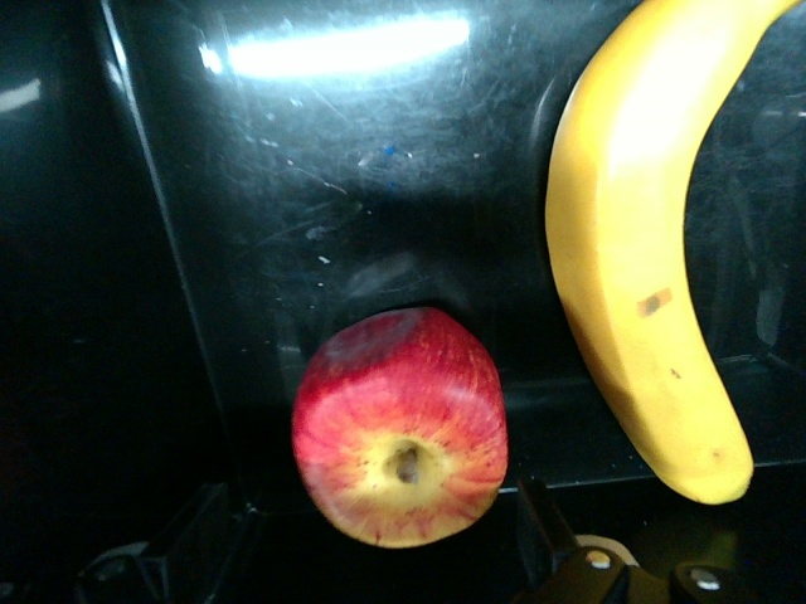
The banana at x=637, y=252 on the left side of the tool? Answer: No
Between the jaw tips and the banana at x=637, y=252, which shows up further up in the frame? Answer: The banana at x=637, y=252
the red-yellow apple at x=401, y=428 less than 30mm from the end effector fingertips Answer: No
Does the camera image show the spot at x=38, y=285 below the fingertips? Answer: No
